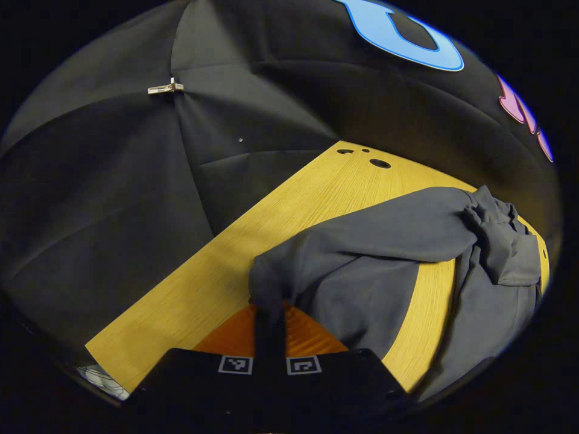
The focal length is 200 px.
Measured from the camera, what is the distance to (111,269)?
1.172 feet

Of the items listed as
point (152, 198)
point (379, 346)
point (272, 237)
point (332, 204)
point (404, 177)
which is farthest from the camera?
point (152, 198)

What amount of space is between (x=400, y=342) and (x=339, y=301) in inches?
3.12

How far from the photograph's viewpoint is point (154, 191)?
0.437 meters

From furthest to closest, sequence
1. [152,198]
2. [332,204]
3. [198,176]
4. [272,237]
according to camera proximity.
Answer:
[198,176]
[152,198]
[332,204]
[272,237]

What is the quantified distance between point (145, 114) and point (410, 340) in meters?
0.680

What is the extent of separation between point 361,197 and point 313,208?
0.096 metres

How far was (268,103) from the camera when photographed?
47.5 centimetres

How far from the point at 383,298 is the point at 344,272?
0.165 feet

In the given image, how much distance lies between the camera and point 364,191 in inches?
12.91

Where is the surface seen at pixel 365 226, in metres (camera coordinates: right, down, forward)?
(0.097, 0.013, 0.232)

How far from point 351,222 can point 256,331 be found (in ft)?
0.608

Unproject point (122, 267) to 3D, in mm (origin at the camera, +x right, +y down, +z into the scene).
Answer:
(-483, 167, 389)

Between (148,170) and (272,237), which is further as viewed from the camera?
(148,170)

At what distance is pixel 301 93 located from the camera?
0.456 metres

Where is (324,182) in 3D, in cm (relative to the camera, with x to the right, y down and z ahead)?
(6.5, -7.3, 35.2)

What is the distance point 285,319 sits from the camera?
112 millimetres

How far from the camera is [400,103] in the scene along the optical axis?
1.146 feet

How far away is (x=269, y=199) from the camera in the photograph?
30.3 cm

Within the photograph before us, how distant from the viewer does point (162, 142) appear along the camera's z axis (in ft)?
1.327

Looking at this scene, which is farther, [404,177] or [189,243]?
[189,243]

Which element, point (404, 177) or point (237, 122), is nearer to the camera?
point (404, 177)

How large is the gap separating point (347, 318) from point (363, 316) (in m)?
0.015
